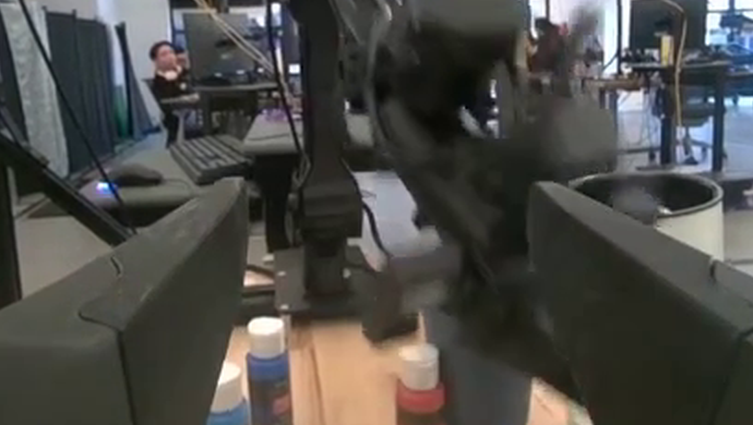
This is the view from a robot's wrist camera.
> By how much, and which way, is the small bottle @ (418, 387) off to the side of the gripper (centimeters)? Tell me briefly.
4.0 cm to the right, more or less.
> Can you tell how far the small bottle @ (418, 387) is from the camera (centimeters)? Answer in a sentence.
The depth is 39.8 cm.
